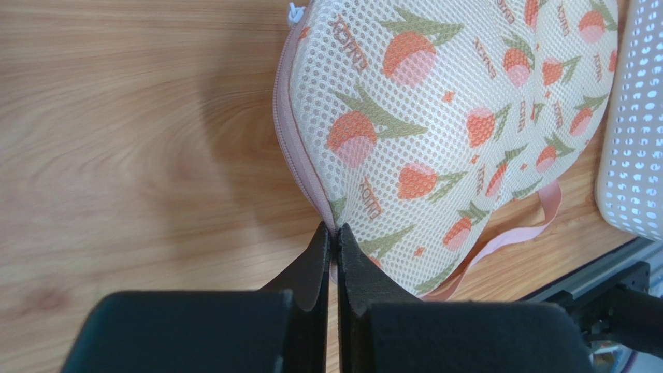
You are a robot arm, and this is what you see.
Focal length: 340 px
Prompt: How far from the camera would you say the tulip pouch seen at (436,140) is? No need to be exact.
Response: 16 centimetres.

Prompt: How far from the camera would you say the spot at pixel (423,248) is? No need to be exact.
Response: 18 centimetres.

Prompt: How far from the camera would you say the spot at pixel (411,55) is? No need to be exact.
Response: 14 centimetres.

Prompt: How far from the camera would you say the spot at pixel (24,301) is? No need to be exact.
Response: 14 centimetres.

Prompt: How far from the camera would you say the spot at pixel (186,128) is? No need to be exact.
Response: 16 centimetres.

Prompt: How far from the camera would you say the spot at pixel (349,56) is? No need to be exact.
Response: 13 centimetres.

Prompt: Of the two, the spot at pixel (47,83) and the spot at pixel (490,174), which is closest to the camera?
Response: The spot at pixel (47,83).

